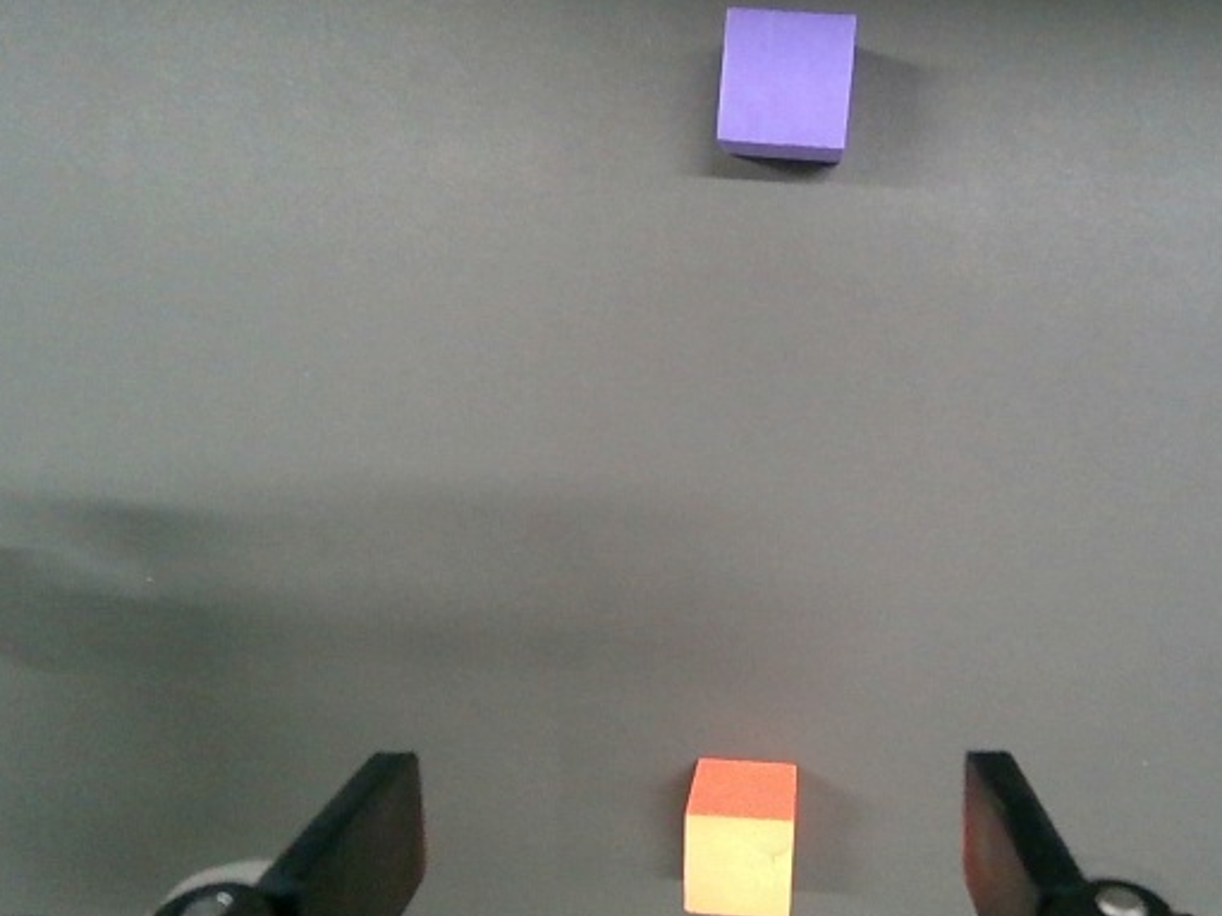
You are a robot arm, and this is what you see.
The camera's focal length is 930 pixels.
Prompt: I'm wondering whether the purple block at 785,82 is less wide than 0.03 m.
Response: No.

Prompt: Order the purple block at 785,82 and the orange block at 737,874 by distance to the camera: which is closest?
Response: The purple block.

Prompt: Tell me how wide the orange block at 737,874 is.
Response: 6 cm.

